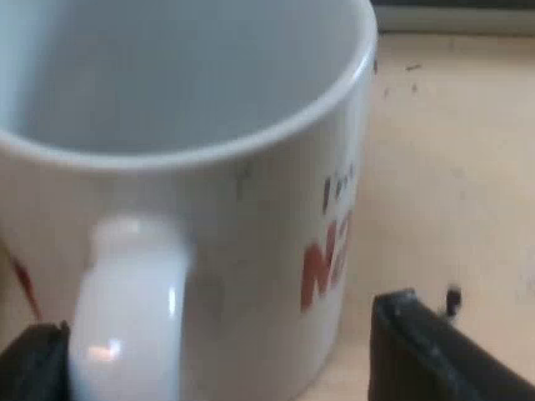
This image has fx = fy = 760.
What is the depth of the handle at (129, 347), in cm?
11.5
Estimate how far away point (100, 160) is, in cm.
11.9
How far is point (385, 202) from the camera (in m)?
0.24
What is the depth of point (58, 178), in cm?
12.2
